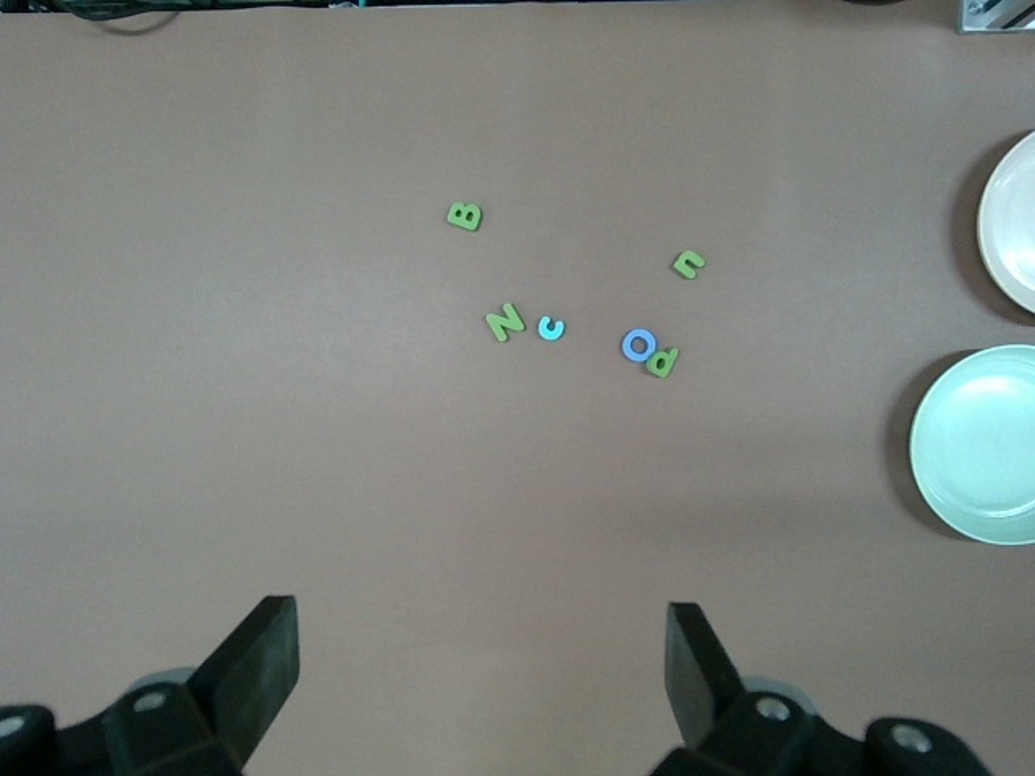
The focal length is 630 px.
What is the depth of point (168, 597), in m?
0.666
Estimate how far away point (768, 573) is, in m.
0.648
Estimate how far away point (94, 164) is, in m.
0.649
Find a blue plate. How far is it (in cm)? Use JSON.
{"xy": [972, 440], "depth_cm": 63.3}
